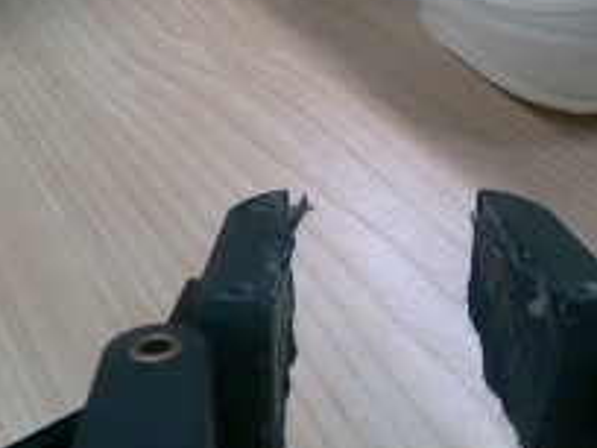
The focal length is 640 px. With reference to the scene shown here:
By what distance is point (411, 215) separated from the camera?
7.39 inches

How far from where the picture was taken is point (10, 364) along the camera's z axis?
0.194 m

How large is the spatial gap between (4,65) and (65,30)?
0.030 metres

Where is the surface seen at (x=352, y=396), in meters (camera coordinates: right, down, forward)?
(0.014, 0.044, 0.163)

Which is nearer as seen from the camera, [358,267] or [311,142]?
[358,267]

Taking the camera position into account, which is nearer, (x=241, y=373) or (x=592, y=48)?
(x=241, y=373)

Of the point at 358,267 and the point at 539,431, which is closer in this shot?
the point at 539,431

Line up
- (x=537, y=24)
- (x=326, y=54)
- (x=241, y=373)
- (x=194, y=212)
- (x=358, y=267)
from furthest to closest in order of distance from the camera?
1. (x=326, y=54)
2. (x=194, y=212)
3. (x=358, y=267)
4. (x=537, y=24)
5. (x=241, y=373)

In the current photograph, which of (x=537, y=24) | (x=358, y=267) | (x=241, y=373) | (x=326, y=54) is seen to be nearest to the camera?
(x=241, y=373)

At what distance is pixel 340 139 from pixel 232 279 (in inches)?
5.44

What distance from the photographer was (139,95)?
0.245 m

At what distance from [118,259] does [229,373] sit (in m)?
0.138

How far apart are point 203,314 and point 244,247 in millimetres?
14

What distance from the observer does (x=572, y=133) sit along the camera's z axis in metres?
0.190

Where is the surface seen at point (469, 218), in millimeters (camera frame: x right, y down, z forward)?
(50, -2, 183)

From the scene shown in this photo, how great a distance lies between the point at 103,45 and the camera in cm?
26.8

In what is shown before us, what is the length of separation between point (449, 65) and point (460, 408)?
4.64 inches

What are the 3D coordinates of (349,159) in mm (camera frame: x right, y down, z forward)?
(17, -21, 204)

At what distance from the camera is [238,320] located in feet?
0.244

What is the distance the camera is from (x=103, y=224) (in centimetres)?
21.4

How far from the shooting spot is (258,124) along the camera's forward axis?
0.222 meters

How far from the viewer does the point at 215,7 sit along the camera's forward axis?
0.264 metres

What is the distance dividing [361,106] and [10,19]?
180 millimetres
